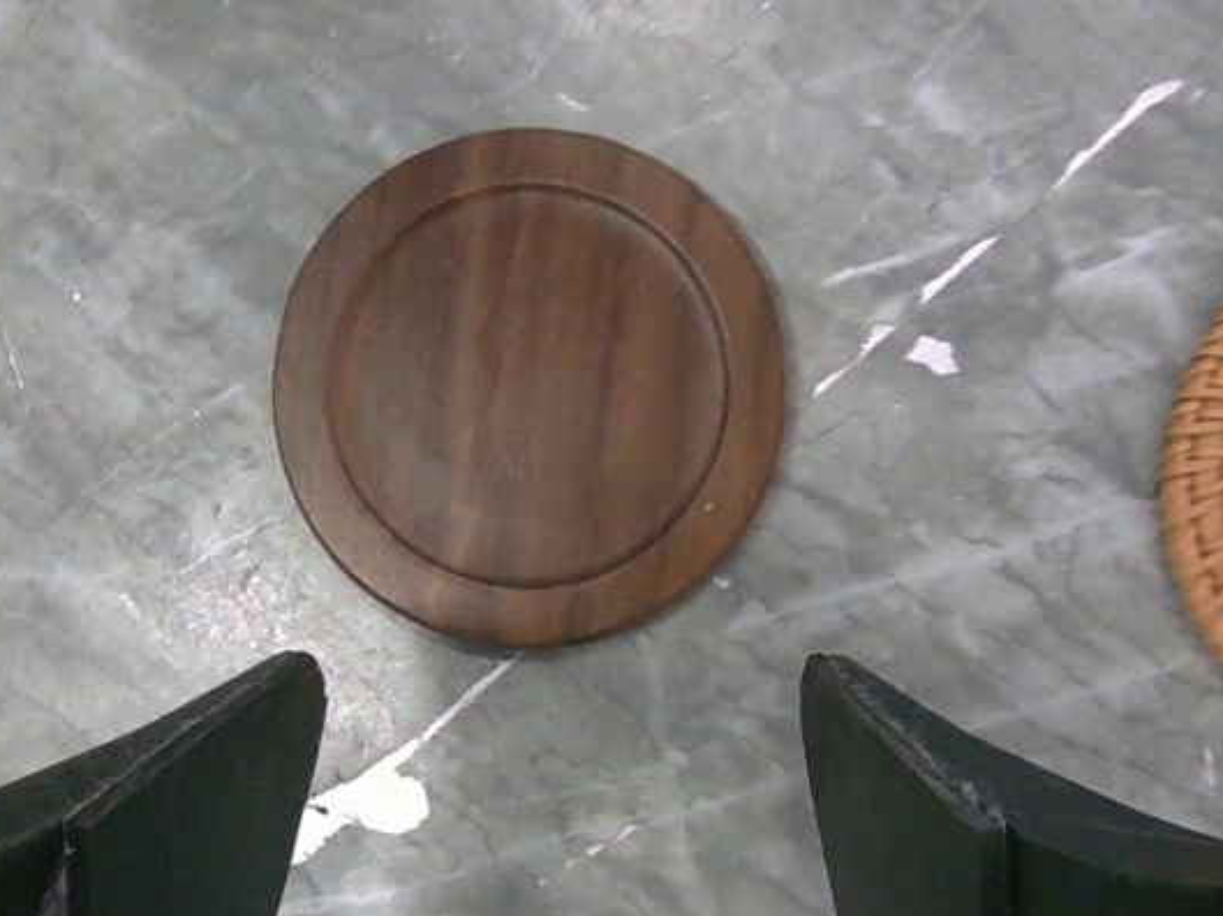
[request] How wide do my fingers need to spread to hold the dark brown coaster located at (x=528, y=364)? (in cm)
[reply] 8.9
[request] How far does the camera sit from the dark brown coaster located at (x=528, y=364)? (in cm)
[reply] 17.5
